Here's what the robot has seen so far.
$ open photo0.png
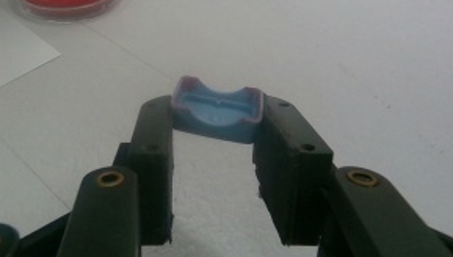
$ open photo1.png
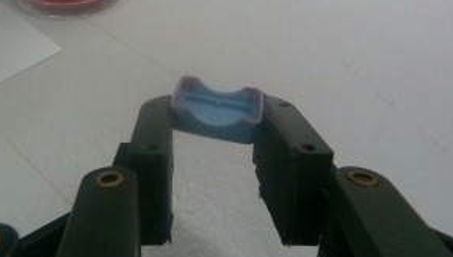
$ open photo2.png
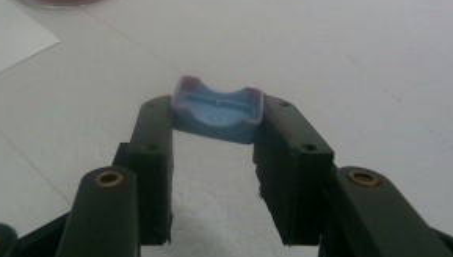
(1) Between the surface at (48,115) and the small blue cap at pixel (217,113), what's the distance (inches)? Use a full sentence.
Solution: The vector from the surface at (48,115) to the small blue cap at pixel (217,113) has a length of 4.5 inches.
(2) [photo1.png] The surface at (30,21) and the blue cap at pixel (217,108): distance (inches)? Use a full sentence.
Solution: The 3D distance between the surface at (30,21) and the blue cap at pixel (217,108) comes to 7.7 inches.
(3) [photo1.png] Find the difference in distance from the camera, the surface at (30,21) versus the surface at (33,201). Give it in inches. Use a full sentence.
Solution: Along the viewing axis, the surface at (30,21) lies beyond the surface at (33,201) by 2.9 inches.
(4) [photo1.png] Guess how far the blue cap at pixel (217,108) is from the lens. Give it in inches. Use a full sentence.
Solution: The blue cap at pixel (217,108) lies at roughly 3.4 inches from the camera.
